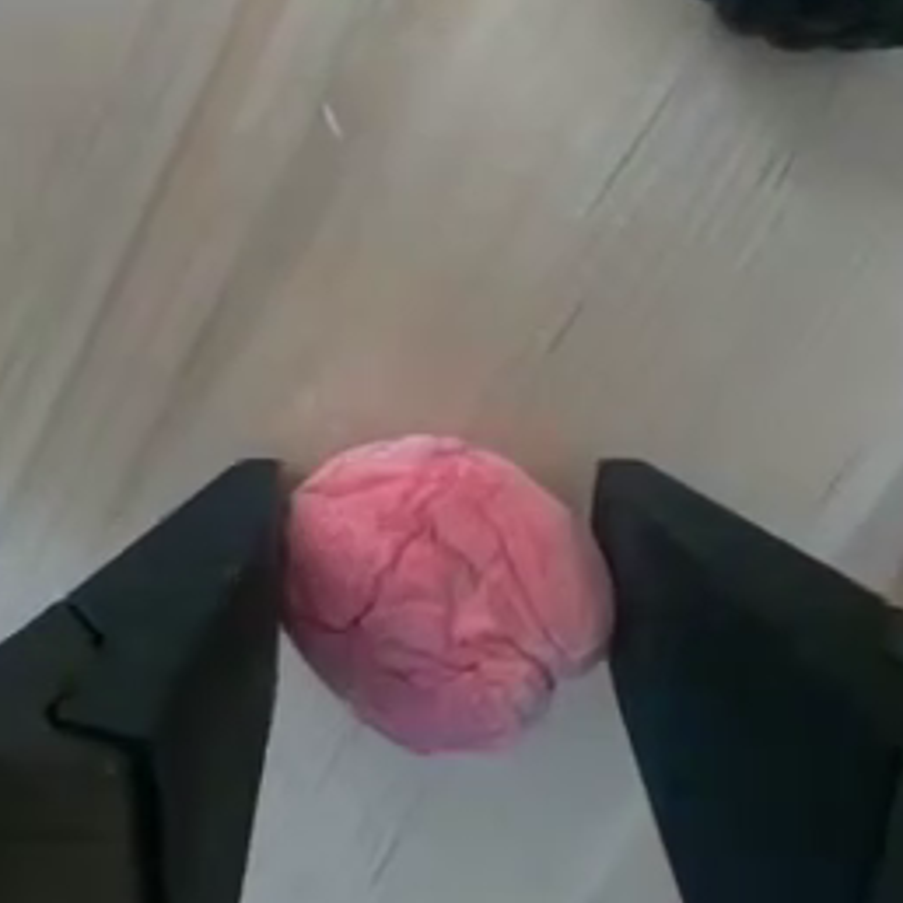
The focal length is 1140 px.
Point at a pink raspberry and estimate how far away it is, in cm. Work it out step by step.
Location: (439, 593)
Opposite edges: (318, 465), (548, 695)
Size in pixels = sqrt((548 - 318)^2 + (695 - 465)^2) = 325 px
Real size: about 2.7 cm
Depth = focal length * real size / size in pixels = 1140 * 2.7 / 325 = 9.5 cm
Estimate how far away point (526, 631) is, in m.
0.092
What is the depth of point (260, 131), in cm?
9.9
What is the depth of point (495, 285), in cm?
10.4
